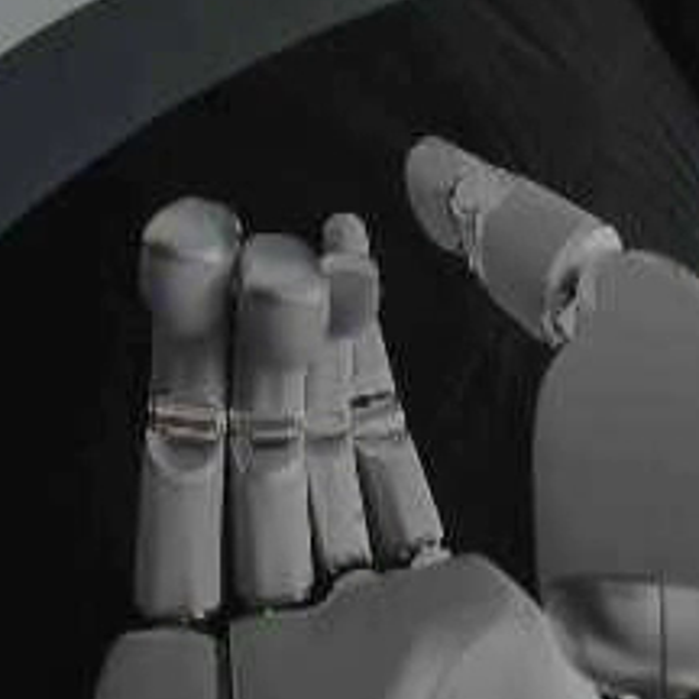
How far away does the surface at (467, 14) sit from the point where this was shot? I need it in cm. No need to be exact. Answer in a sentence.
The z-distance from the camera to the surface at (467, 14) is 115 cm.
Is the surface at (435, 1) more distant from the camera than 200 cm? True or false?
False.
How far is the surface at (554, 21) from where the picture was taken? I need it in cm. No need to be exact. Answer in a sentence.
The surface at (554, 21) sits 140 cm from the camera.
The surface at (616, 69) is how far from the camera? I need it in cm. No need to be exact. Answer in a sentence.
Measured from the camera, the surface at (616, 69) is 154 cm away.
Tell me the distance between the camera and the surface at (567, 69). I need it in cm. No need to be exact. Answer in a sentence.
The picture puts the surface at (567, 69) at a depth of 135 cm.
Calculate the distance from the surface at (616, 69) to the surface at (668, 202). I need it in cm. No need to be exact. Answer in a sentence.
The Euclidean distance from the surface at (616, 69) to the surface at (668, 202) measures 56 cm.
